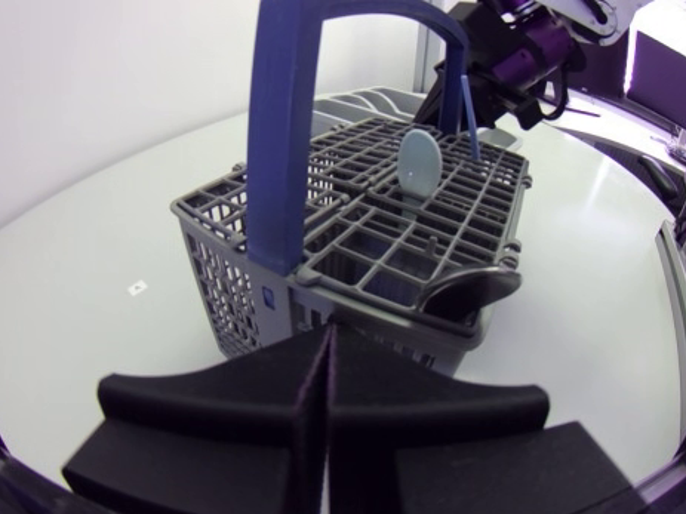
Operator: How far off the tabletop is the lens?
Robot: 20.8 centimeters
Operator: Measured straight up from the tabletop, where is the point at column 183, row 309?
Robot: 0.0 centimeters
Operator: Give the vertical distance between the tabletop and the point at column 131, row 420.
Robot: 16.4 centimeters
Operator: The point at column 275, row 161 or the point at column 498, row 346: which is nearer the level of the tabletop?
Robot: the point at column 498, row 346
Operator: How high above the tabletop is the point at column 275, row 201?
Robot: 15.3 centimeters
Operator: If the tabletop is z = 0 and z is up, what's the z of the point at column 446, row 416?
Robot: 16.9 centimeters
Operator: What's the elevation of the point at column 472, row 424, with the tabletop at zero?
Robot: 16.8 centimeters
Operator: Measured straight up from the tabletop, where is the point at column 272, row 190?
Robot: 15.6 centimeters
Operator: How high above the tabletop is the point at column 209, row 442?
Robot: 16.3 centimeters
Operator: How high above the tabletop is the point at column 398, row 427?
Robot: 16.7 centimeters
